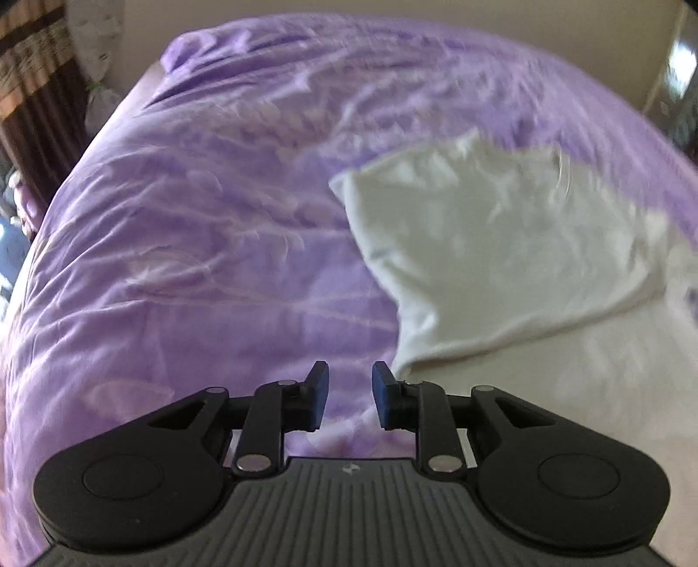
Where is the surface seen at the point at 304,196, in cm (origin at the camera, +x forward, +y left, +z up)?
(31.8, 4.6, 9.7)

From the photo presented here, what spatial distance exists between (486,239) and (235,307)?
244mm

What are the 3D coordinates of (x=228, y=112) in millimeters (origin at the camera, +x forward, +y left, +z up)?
(341, 152, 223)

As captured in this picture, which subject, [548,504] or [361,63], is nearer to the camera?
[548,504]

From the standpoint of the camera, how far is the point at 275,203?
1.003 feet

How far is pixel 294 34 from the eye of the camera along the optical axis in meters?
0.552

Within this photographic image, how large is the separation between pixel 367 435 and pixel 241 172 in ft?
0.920

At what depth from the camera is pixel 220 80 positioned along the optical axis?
0.419m

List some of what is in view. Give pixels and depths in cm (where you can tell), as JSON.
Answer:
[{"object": "small white shirt", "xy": [502, 257], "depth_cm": 29.5}, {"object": "brown curtain", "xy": [31, 87]}, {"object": "purple bedsheet", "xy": [196, 262], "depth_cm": 25.2}]

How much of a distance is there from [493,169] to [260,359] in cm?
35.5

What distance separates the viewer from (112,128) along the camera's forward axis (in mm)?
530

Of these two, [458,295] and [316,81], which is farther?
[316,81]

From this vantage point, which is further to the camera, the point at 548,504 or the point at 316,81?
the point at 316,81

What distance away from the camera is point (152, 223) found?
0.253 m

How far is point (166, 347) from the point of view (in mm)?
198

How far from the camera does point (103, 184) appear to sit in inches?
10.19

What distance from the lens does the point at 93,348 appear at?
176 mm
